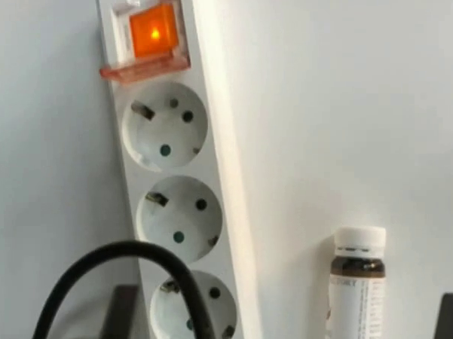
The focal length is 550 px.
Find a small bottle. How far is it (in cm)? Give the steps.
Location: (355, 334)
Edge pixels: (326, 312), (383, 316)
Size in the image = √((383 - 326)² + (316 - 312)²) = 57 px
Actual size ≈ 2.5 cm
Depth = focal length × actual size / size in the image = 550 × 2.5 / 57 = 24.1 cm
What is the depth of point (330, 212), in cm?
26.7
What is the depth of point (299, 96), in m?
0.269
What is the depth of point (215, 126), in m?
0.247
